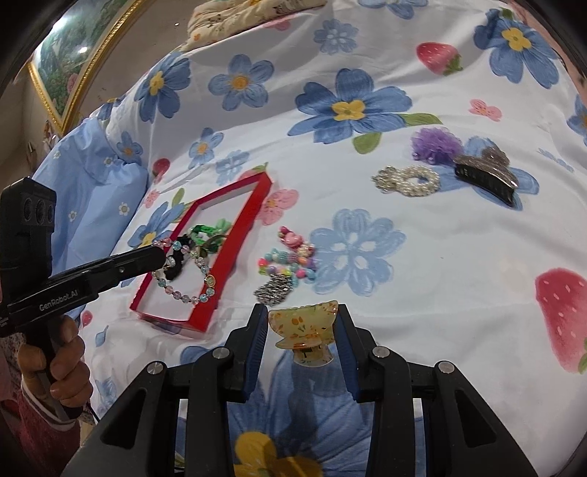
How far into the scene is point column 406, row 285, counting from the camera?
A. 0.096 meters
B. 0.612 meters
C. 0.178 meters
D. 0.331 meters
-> C
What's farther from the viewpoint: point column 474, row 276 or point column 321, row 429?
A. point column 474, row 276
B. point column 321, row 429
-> A
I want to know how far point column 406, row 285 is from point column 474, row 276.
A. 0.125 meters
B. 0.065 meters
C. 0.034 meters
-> B
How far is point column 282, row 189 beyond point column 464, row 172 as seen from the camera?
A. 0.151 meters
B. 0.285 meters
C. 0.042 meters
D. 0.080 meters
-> A
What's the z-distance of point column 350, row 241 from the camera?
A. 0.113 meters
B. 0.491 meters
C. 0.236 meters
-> C
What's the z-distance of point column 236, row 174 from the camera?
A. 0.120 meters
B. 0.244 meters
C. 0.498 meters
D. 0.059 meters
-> C
